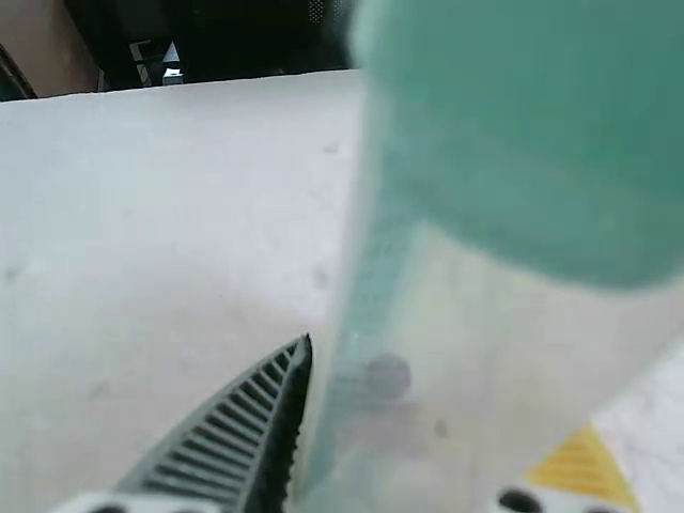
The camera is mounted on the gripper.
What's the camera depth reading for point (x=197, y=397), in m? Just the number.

0.239

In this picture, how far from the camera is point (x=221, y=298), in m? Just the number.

0.279

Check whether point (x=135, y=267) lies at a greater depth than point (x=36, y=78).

No.

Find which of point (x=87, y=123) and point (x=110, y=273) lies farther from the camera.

point (x=87, y=123)

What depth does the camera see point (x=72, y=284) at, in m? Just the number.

0.287

